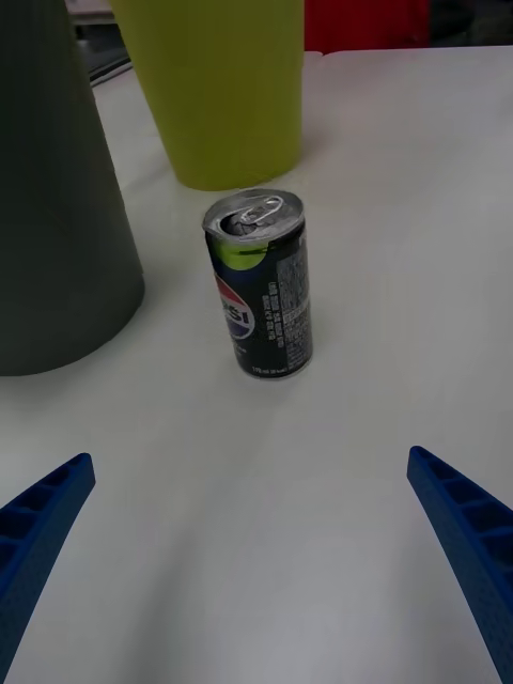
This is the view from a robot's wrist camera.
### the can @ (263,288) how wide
I'd estimate 4.9 cm.

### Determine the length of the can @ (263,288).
I make the can @ (263,288) about 11.1 cm.

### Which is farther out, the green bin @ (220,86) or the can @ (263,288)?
The green bin is further away.

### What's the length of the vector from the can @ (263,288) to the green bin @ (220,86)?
I get 27.4 cm.

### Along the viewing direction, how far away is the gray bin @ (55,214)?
Roughly 24.3 cm from the viewpoint.

